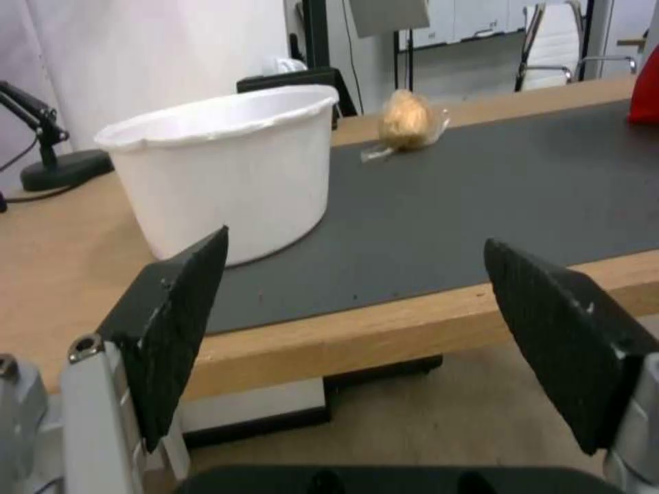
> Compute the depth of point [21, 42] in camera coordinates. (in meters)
Approximately 0.688 meters.
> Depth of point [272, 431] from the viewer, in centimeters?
About 113.8 centimeters from the camera.
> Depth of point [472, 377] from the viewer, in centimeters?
121.6 centimeters from the camera.
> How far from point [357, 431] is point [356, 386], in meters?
My estimate is 0.157 meters.
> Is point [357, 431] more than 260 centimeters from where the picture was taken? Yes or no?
No
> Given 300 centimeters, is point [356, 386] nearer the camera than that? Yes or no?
Yes
